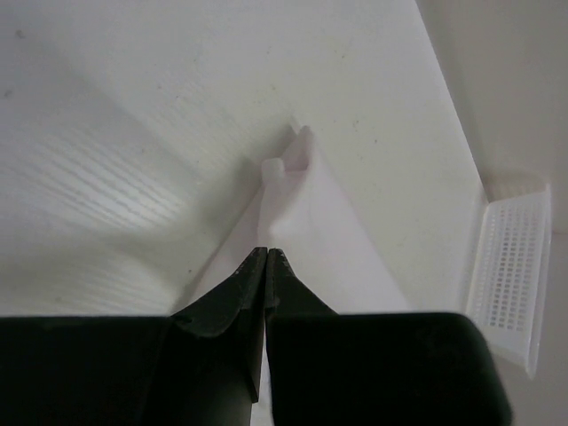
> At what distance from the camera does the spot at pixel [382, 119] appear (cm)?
36.1 centimeters.
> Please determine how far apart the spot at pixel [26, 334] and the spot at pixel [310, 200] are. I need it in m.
0.246 meters.
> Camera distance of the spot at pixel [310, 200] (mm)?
272 millimeters.
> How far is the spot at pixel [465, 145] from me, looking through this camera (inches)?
23.2 inches.
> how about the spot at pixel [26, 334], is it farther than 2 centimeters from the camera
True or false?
True.
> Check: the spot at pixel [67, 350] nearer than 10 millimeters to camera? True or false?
False.
